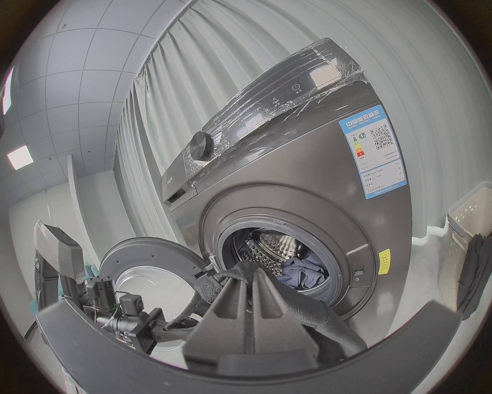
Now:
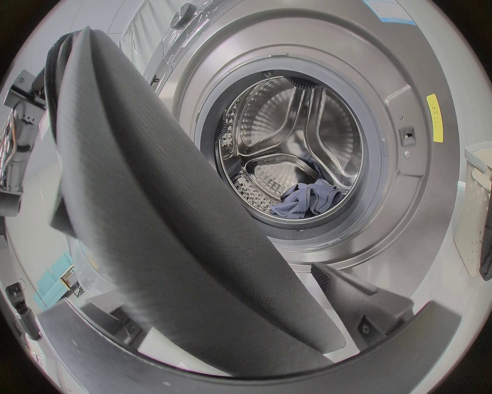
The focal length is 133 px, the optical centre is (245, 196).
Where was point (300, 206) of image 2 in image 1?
[293, 282]
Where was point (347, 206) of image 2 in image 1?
[322, 291]
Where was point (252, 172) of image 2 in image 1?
[258, 239]
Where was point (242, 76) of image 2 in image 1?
[253, 227]
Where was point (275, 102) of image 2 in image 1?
hidden
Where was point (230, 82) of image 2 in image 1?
[244, 226]
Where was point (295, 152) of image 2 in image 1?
hidden
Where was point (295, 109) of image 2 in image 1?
hidden
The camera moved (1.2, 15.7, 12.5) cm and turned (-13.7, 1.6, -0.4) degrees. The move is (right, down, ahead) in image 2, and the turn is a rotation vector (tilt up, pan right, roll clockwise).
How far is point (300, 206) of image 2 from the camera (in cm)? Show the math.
In image 1: (293, 282)
Lens distortion: too large to triangulate
Depth ≈ 29.8 cm
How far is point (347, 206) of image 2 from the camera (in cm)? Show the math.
In image 1: (322, 291)
Lens distortion: too large to triangulate
Depth ≈ 20.4 cm
